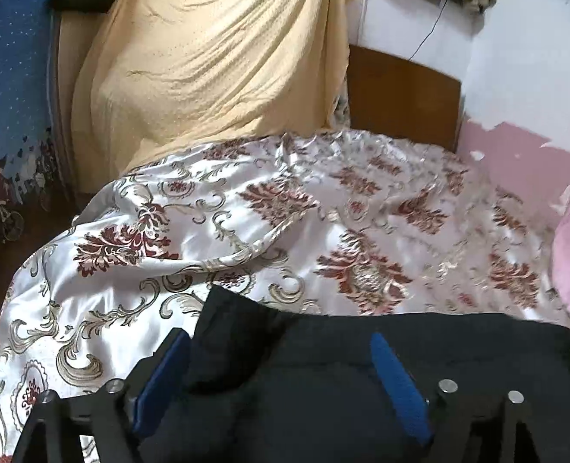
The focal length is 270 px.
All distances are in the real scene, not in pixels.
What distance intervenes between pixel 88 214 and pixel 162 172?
0.188m

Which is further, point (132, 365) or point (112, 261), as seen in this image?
point (112, 261)

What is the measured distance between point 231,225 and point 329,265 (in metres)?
0.168

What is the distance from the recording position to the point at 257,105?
0.855 m

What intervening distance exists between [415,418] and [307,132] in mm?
1193

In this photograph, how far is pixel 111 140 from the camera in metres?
0.781

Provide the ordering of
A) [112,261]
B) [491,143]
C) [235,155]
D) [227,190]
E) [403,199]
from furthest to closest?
[491,143], [235,155], [403,199], [227,190], [112,261]

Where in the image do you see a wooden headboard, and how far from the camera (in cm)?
[401,93], 121.3 cm

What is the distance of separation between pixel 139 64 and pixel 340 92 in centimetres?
93.1

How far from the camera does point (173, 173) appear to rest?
1.750 ft

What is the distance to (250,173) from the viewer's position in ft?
1.887

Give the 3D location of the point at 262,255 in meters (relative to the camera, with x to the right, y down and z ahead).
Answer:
(-0.033, 0.034, 0.386)

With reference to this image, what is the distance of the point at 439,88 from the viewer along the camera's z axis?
3.863ft

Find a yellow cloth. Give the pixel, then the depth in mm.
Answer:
[207,55], 825 mm

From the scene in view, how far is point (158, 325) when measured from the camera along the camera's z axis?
26.4 centimetres

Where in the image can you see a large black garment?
(307, 434)

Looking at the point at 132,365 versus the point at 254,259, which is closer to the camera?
the point at 132,365

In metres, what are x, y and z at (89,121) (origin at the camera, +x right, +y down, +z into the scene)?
(-0.756, -0.457, 0.768)

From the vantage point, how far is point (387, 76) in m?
1.175

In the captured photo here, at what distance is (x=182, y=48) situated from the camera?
802 mm
